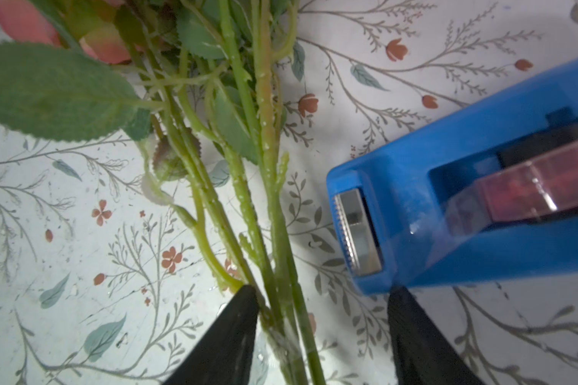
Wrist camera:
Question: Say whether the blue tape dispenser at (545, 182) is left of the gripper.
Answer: No

